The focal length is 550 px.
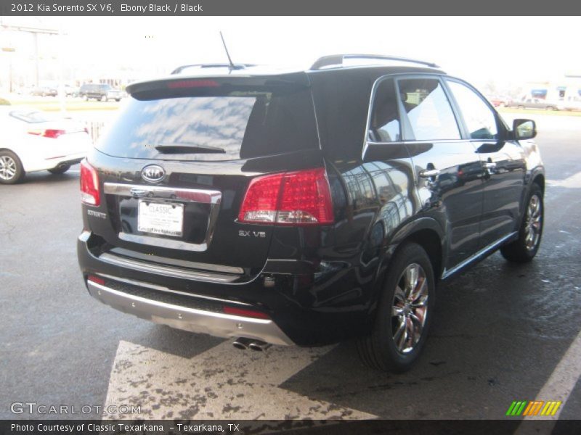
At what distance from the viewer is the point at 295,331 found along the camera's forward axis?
2.72 meters

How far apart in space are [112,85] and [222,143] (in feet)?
216

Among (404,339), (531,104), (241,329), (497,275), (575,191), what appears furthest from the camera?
(531,104)

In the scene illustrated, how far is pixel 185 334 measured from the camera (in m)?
3.95

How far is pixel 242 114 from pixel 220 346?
1.71 m

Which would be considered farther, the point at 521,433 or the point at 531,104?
the point at 531,104

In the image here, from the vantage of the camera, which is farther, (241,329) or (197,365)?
(197,365)

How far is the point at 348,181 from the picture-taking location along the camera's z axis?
2754 millimetres

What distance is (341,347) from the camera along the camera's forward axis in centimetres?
372

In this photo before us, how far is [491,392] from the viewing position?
3139mm

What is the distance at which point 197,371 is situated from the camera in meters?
3.41

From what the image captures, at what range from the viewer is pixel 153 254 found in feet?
9.86

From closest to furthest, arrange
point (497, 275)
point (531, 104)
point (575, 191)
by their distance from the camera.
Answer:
point (497, 275) < point (575, 191) < point (531, 104)

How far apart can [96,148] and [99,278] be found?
809mm

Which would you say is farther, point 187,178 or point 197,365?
point 197,365

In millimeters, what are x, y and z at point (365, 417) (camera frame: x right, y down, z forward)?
(396, 1059, 2896)

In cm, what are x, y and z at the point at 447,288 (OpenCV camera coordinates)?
(141, 63, 492)

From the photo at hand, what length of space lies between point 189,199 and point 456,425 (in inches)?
71.1

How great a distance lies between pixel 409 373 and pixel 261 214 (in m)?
1.48

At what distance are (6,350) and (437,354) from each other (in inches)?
112

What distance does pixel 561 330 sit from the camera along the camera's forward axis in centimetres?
398

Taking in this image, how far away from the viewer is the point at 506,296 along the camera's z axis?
467 cm

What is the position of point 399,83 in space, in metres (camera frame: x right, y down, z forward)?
(0.68, -0.83, 3.42)
